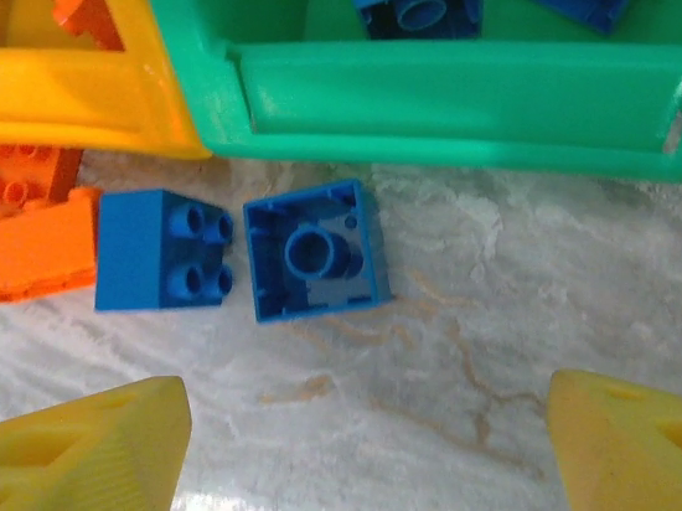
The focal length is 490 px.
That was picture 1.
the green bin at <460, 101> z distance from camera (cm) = 10.0
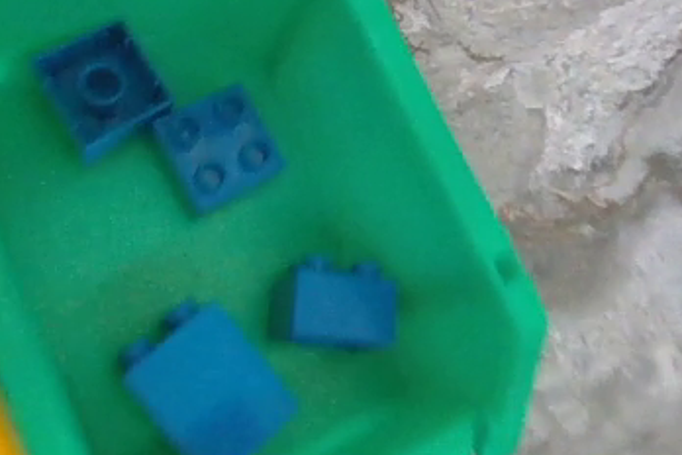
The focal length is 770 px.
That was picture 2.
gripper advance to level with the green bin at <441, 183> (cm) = 10.3
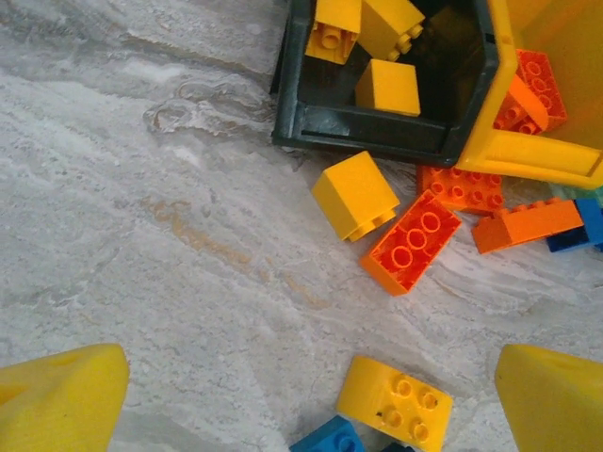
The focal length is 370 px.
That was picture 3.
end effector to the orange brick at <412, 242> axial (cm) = 13.5
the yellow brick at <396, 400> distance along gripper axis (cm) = 6.7
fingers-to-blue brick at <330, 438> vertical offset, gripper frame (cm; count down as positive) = 10.1
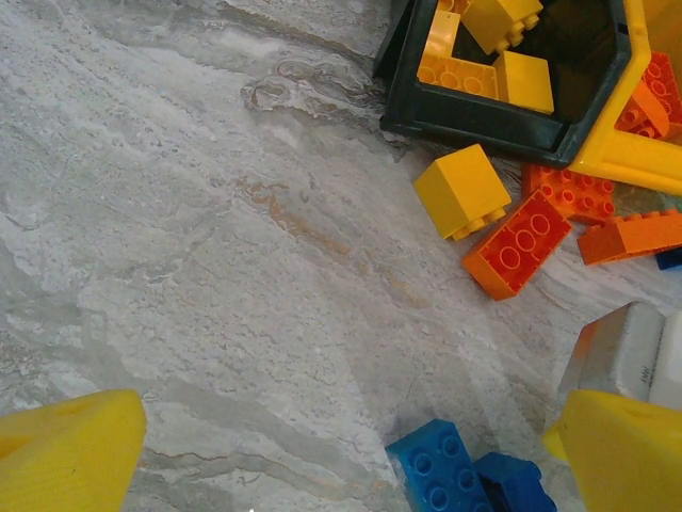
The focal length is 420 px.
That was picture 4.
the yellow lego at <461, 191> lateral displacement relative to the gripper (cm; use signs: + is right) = 5.8
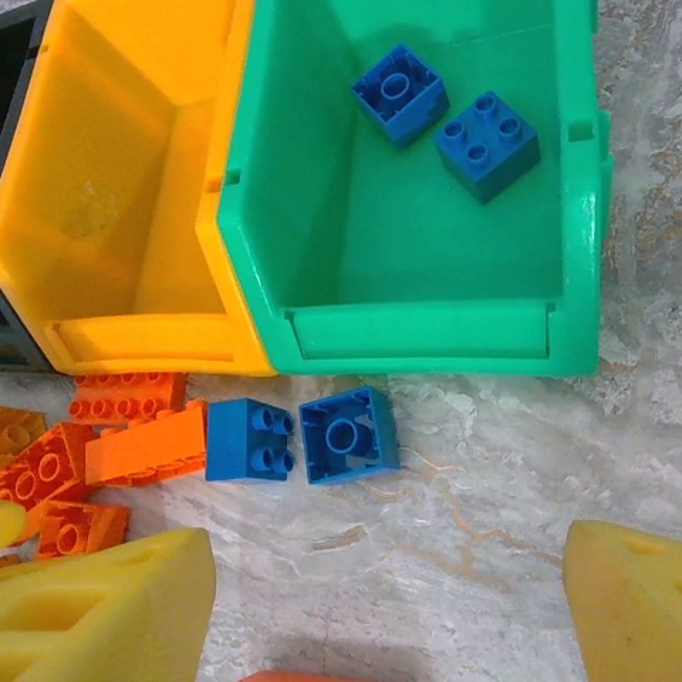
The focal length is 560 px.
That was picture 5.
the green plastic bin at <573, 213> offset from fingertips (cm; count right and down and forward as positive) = [5.1, -3.9, 8.2]
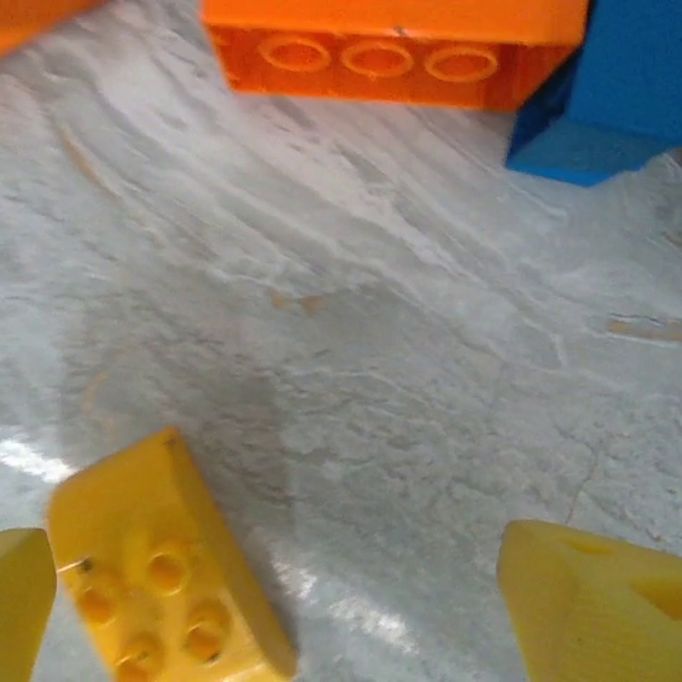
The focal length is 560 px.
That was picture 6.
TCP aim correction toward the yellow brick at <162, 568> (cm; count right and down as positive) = [-2.3, 1.7]
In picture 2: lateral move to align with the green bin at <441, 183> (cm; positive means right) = 2.9
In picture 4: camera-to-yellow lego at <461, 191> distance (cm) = 22.4
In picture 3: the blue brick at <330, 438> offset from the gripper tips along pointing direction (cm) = 5.0
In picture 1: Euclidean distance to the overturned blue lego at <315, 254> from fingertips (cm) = 4.6
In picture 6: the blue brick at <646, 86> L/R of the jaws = right
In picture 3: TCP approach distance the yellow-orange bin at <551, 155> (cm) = 17.8
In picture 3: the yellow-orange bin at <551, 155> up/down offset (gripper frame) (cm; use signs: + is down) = -0.8
